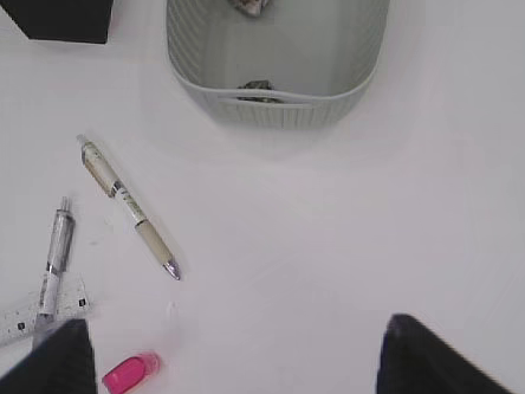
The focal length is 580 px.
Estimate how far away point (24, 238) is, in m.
0.477
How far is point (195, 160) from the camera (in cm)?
48.0
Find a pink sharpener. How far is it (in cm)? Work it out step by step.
Pixel: (135, 369)
Opposite edges: (108, 389), (156, 355)
Size in pixels = √((156 − 108)² + (389 − 355)²) = 59 px
True size ≈ 4.4 cm
Distance from the camera = focal length × true size / size in pixels = 580 × 4.4 / 59 = 43.3 cm
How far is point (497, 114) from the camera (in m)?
0.466
